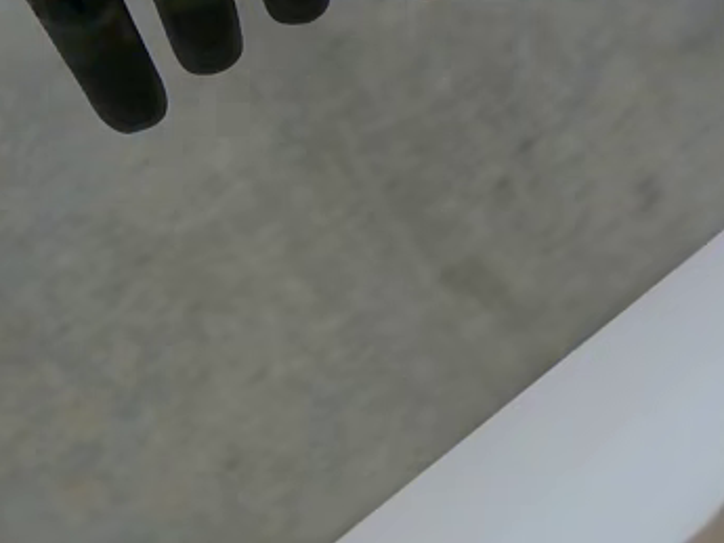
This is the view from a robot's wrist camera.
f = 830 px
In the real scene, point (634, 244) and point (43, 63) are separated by 48.8 cm, point to point.
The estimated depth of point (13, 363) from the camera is 60.3 cm.
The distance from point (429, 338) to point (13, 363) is 30.5 cm.
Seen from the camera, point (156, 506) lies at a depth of 62.1 cm.
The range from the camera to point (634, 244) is 70.9 cm.
